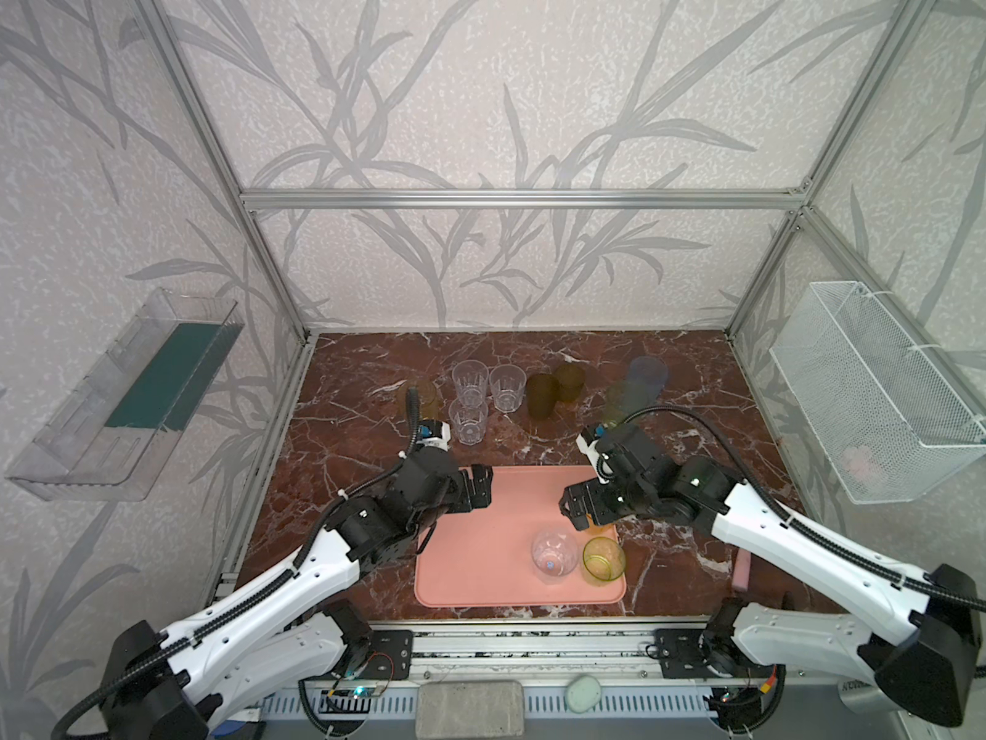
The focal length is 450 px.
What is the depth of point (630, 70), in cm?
80.8
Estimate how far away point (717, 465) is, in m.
0.54
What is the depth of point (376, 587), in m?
0.83
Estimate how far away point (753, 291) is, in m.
1.16
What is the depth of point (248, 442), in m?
1.03
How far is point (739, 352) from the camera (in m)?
1.25
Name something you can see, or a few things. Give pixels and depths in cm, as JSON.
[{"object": "green short glass", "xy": [604, 559], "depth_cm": 84.4}, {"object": "grey foam block", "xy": [445, 709], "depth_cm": 67.9}, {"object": "pale green oval pad", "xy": [583, 693], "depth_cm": 69.8}, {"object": "blue frosted plastic cup", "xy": [646, 377], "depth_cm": 100.7}]
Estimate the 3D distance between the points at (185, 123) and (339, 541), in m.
0.81
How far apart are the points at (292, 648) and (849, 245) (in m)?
1.15
